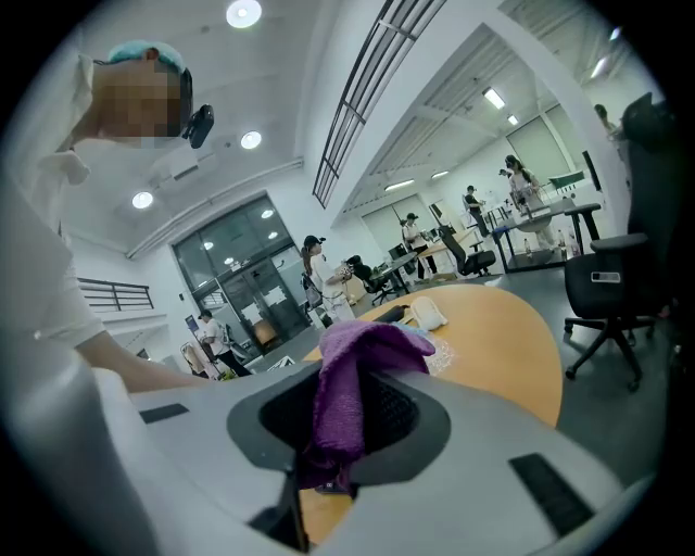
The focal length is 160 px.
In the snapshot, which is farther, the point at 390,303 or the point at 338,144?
the point at 338,144

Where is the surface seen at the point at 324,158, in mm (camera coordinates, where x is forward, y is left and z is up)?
(3369, 471, 2958)

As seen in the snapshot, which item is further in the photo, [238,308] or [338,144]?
[238,308]

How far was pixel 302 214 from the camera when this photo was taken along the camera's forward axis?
463.0 centimetres

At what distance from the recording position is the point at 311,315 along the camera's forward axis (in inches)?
157.41

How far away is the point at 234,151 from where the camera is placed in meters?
3.009

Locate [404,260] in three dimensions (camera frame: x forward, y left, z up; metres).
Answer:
(2.235, -0.863, 0.300)

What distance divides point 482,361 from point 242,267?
512.2cm

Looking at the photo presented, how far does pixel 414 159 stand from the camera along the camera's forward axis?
10.056ft

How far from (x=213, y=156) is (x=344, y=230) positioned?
414.0 centimetres

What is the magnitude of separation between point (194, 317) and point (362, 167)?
17.945 ft

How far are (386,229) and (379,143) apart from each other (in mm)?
3199

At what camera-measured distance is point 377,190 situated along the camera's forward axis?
407.1cm

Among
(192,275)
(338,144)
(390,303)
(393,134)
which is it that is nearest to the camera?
(390,303)

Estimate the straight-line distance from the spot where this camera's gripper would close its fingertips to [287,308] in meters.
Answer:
4.758

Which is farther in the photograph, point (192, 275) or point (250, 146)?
point (192, 275)

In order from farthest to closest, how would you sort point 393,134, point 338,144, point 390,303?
1. point 338,144
2. point 393,134
3. point 390,303

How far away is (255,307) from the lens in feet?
13.976

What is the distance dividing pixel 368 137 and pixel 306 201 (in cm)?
303.4

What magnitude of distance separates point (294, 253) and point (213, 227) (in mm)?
2673

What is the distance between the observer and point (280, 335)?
172.76 inches

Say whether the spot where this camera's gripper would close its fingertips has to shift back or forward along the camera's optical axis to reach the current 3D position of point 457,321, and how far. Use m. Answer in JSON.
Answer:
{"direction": "forward", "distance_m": 0.333}

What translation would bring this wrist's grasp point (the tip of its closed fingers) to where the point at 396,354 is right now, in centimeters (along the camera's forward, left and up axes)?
(-1.2, -4.0, 0.7)

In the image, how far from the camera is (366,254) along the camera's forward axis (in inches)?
197.96

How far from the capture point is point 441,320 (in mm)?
472

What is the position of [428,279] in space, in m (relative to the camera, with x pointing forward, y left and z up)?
(3.213, -1.778, 0.032)

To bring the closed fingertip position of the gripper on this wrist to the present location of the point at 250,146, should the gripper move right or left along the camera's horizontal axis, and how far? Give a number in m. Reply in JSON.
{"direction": "left", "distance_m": 2.314}
